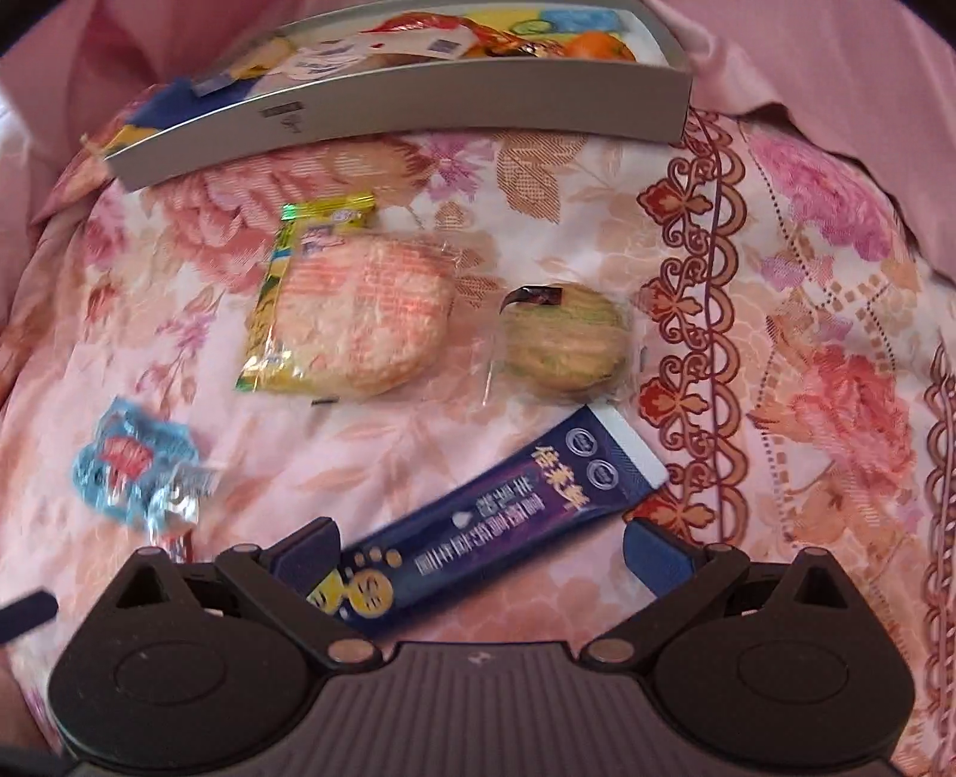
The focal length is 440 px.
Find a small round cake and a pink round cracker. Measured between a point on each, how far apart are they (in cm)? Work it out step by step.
Small round cake: pixel (565, 337), depth: about 16.6 cm
Pink round cracker: pixel (365, 323), depth: about 17.0 cm
Gap across the image: about 7.9 cm
Depth gap = 17.0 - 16.6 = 0.4 cm
Straight-line distance = sqrt(gap across the image^2 + depth gap^2) = sqrt(7.9^2 + 0.4^2) = 7.9 cm
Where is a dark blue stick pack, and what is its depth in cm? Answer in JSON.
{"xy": [496, 526], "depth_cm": 15.2}
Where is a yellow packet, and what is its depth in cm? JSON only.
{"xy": [325, 213], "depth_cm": 20.3}
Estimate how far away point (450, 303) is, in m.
0.184
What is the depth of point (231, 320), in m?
0.216
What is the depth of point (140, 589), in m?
0.062
